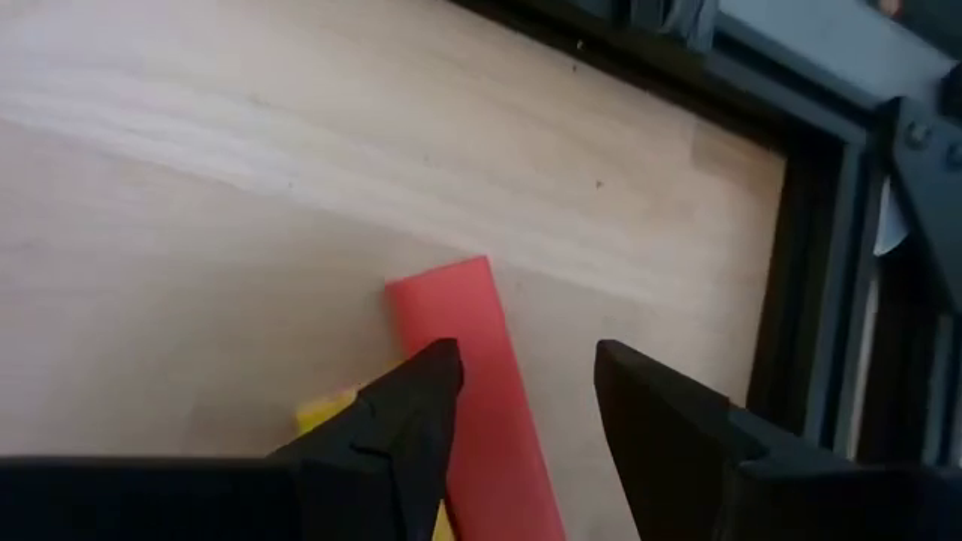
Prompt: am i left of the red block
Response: no

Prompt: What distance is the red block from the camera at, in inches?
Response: 4 inches.

